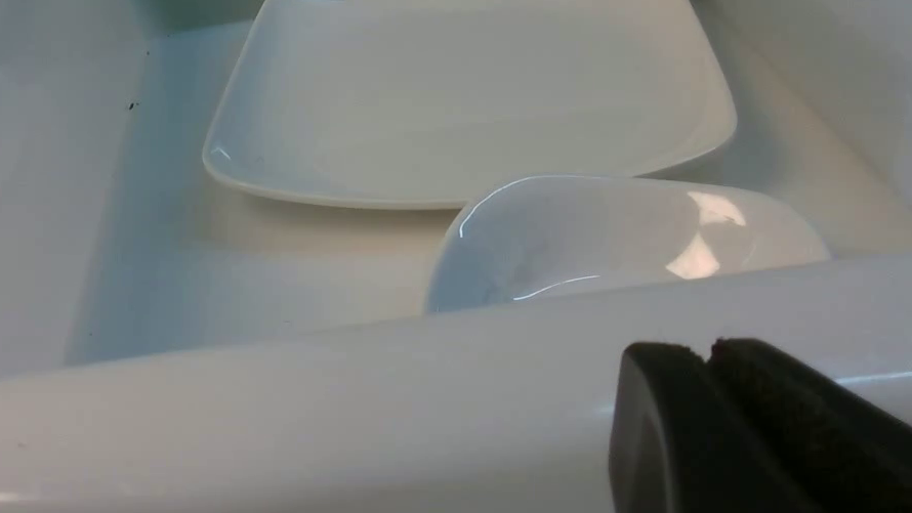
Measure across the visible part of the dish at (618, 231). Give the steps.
Actual size ≈ 11.9 cm
Edge pixels: (442, 250), (787, 205)
Size in the image = √((787 − 442)² + (250 − 205)²) = 348 px
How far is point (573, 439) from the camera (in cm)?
13.3
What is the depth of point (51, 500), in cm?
13.7
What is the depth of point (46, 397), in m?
0.15
